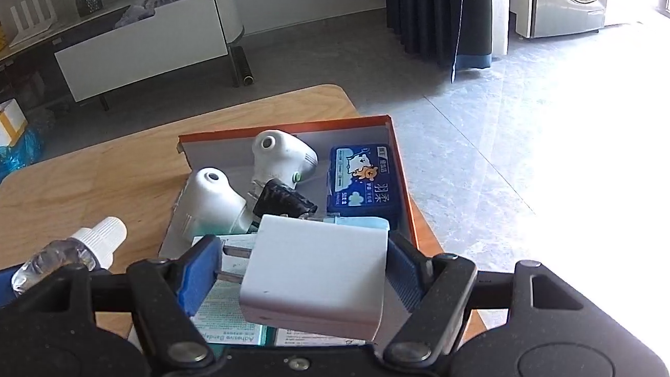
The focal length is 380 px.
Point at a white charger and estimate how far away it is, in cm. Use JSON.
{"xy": [315, 277], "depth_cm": 10.8}
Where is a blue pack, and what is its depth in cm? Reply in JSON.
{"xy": [363, 184], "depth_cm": 31.1}
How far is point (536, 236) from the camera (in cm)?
68.4
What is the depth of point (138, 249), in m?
0.34
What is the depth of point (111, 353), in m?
0.05
